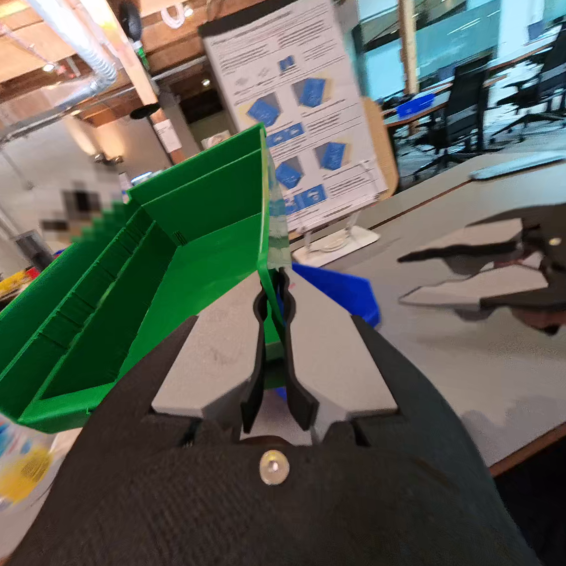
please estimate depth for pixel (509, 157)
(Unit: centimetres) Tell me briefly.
Around 87.7 cm.
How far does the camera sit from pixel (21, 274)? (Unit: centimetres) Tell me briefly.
Somewhere near 237.8 cm.
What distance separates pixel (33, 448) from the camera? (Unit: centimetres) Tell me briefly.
About 39.9 cm from the camera.
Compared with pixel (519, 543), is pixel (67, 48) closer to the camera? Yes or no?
no
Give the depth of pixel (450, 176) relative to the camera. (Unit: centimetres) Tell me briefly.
Close to 92.0 cm.
